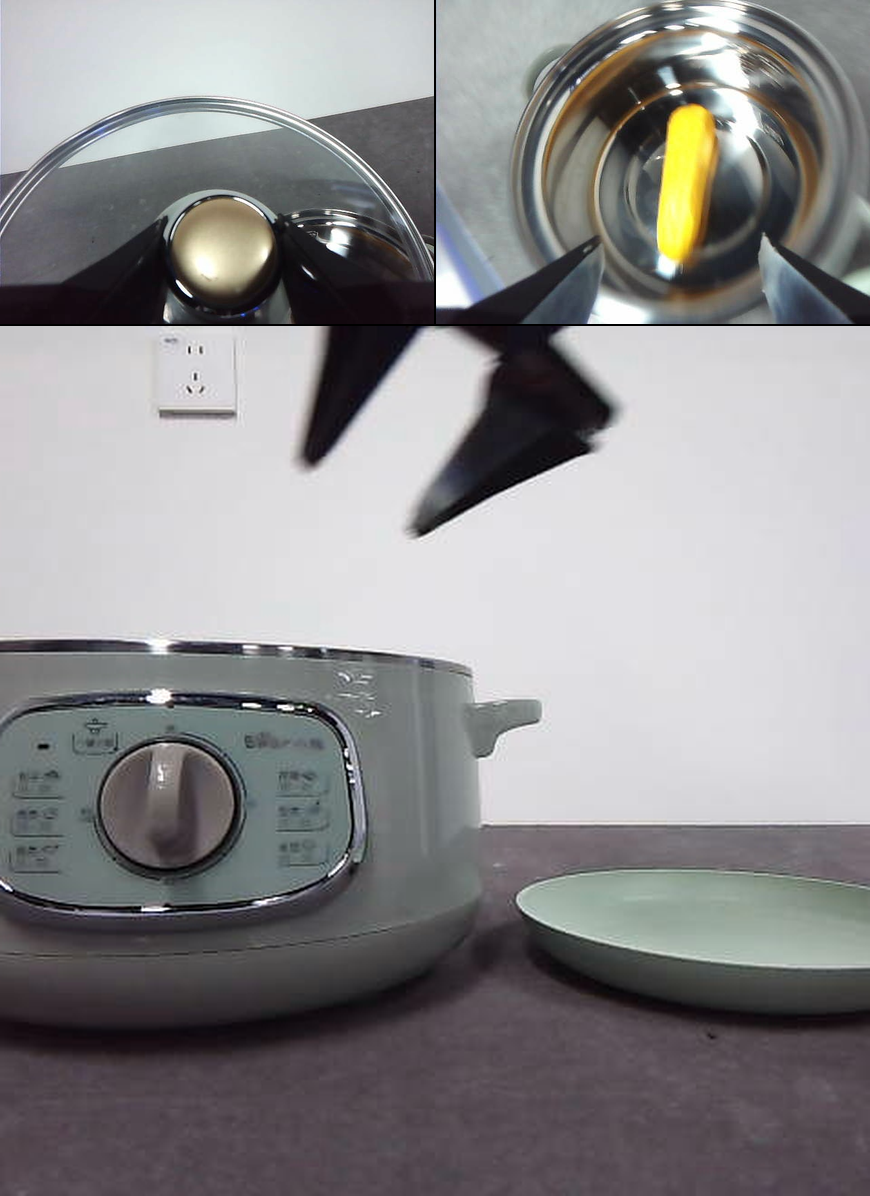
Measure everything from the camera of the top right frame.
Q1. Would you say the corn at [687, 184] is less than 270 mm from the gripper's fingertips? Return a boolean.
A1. True

